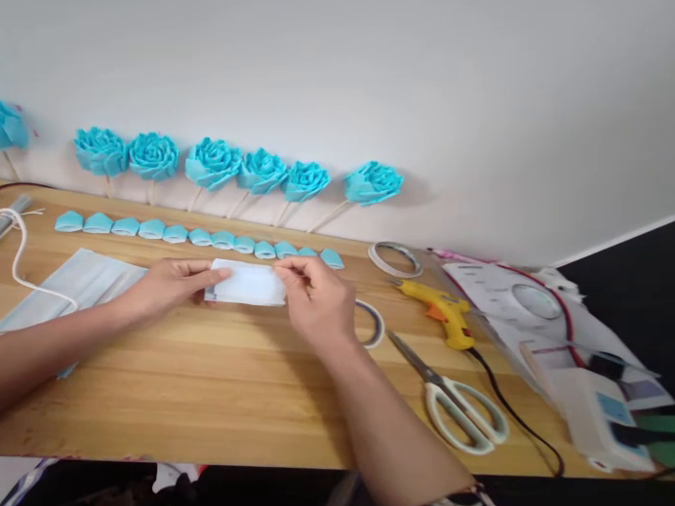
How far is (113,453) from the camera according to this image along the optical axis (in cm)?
18.7

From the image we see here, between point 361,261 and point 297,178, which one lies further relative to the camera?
point 361,261

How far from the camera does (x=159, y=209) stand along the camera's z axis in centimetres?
40.3

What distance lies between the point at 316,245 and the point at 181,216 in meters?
0.217

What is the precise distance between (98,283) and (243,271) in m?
0.166

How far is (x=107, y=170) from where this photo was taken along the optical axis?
293 millimetres

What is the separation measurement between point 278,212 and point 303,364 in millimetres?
285

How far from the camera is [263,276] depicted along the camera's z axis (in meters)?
0.311

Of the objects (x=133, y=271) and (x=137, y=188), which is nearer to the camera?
(x=133, y=271)

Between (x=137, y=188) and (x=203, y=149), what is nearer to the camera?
(x=203, y=149)

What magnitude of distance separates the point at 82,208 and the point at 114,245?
0.300 feet

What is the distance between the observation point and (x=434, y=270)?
0.602 metres

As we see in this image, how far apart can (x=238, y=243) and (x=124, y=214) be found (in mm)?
171

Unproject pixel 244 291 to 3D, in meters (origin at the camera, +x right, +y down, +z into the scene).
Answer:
(-0.090, 0.052, 0.304)

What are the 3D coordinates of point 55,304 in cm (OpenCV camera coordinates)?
(-27.1, 6.8, 22.9)

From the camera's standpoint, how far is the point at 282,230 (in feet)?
1.663

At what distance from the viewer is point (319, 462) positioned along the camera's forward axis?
0.916 ft

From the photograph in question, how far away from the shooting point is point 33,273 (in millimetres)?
239

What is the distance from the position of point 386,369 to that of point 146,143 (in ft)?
1.485

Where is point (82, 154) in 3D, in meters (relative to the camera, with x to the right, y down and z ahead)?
(-0.263, -0.147, 0.267)

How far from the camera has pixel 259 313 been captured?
1.181ft
